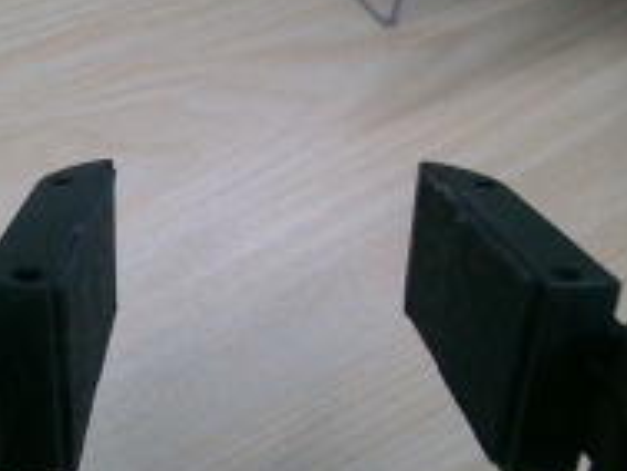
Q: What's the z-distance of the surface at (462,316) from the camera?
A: Close to 9.7 centimetres.
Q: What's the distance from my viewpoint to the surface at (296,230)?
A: Around 18.0 centimetres.
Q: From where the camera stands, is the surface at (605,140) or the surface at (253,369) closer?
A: That would be the surface at (253,369).
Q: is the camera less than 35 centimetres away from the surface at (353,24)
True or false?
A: true
